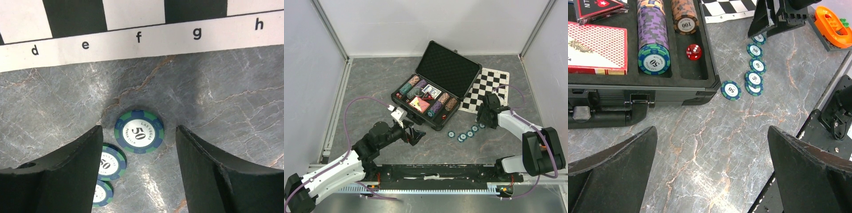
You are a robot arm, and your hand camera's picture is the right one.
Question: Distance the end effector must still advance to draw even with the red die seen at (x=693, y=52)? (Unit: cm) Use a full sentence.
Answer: Counting only the direction the gripper points, the red die seen at (x=693, y=52) is ahead of the jaw tips by 16.5 cm.

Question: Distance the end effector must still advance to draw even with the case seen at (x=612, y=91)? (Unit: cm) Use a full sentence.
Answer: Counting only the direction the gripper points, the case seen at (x=612, y=91) is ahead of the jaw tips by 6.9 cm.

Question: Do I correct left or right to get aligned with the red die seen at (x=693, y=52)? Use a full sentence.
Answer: Relative to the gripper, the red die seen at (x=693, y=52) is on the left.

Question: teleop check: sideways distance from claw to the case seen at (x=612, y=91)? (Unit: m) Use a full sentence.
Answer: The side offset from the fingertips to the case seen at (x=612, y=91) works out to 0.112 m left.

